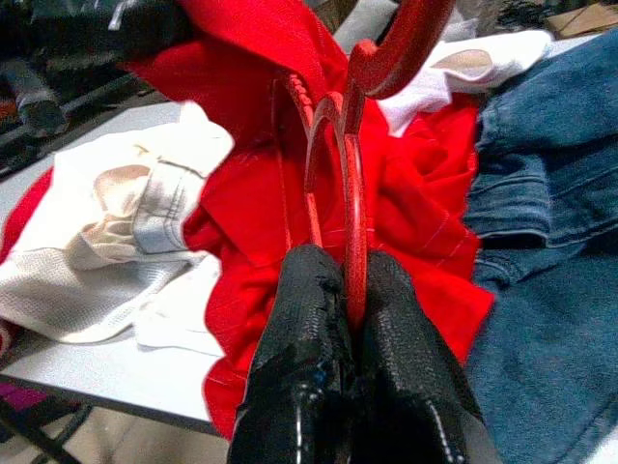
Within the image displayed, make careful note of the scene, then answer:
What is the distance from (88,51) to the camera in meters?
0.206

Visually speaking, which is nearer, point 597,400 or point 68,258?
point 597,400

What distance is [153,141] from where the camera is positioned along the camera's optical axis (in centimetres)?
41.8

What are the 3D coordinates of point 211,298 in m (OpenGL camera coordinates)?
(-0.052, -0.037, -0.209)

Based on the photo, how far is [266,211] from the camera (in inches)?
8.25

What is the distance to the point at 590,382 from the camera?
180mm

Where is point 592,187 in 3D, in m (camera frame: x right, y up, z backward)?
(0.158, 0.024, -0.215)

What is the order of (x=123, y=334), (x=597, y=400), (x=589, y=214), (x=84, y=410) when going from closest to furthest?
(x=597, y=400) < (x=589, y=214) < (x=123, y=334) < (x=84, y=410)

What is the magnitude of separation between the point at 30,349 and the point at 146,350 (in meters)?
0.110

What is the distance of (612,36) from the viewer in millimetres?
218

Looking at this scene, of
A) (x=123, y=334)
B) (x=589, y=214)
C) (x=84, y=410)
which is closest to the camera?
(x=589, y=214)

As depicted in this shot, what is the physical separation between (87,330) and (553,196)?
1.095 ft

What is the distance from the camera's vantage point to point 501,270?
0.698 ft

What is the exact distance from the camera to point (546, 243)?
208mm

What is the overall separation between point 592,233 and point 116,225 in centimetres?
33.9

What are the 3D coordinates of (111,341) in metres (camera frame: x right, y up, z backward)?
(-0.147, -0.083, -0.288)

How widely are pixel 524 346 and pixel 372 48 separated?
0.610 ft

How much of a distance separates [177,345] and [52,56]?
18.5 cm

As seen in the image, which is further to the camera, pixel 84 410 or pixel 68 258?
pixel 84 410

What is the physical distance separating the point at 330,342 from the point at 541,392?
169 millimetres

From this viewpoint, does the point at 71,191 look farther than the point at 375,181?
Yes

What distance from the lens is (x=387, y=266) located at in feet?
0.255

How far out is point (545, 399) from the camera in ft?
0.582
